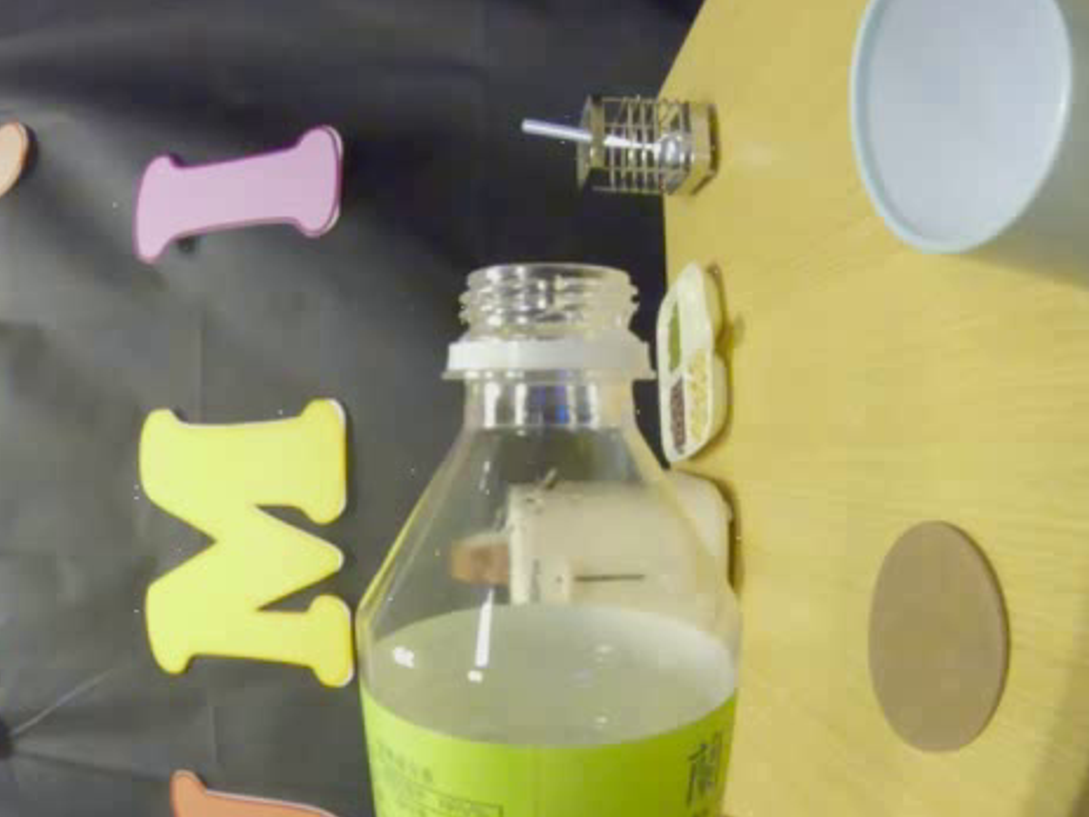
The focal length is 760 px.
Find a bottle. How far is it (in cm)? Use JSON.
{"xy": [544, 608], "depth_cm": 9.9}
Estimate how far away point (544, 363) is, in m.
0.104
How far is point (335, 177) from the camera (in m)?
0.750
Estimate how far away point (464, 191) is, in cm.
76.2
